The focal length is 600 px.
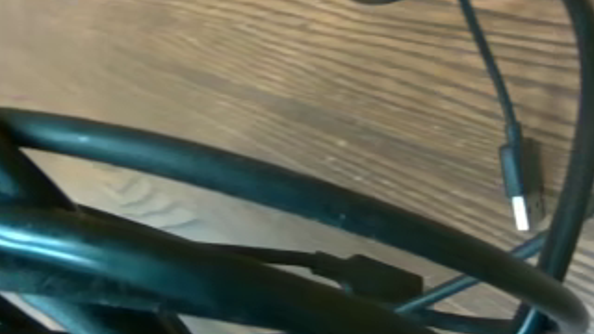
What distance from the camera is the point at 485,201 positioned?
237mm

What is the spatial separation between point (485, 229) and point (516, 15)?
80mm

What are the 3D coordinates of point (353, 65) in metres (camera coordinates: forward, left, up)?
(0.290, -0.026, 0.048)

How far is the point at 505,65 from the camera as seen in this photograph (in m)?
0.232

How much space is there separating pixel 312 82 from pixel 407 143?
0.226 feet

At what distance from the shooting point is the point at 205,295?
64mm

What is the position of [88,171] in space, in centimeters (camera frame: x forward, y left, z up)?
(52.4, 18.6, -0.4)

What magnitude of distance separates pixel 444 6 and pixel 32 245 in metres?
0.221

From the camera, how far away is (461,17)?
9.74 inches

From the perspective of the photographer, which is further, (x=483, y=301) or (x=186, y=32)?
(x=186, y=32)

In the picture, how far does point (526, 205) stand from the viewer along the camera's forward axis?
8.74 inches

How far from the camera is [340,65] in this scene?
296 mm

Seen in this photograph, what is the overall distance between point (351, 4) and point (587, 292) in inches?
6.41

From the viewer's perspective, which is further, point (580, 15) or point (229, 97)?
point (229, 97)

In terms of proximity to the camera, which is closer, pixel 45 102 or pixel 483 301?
pixel 483 301

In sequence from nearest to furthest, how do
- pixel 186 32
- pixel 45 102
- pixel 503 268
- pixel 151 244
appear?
1. pixel 151 244
2. pixel 503 268
3. pixel 186 32
4. pixel 45 102

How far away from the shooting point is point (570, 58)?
0.214 meters

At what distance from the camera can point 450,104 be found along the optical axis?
0.819ft

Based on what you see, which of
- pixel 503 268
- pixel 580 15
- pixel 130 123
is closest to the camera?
pixel 503 268

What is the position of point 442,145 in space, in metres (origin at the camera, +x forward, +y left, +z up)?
(0.251, -0.059, 0.008)

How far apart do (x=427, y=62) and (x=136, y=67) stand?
0.891 feet

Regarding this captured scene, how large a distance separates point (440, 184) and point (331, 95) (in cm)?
7.7

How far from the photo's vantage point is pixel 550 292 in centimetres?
9.4
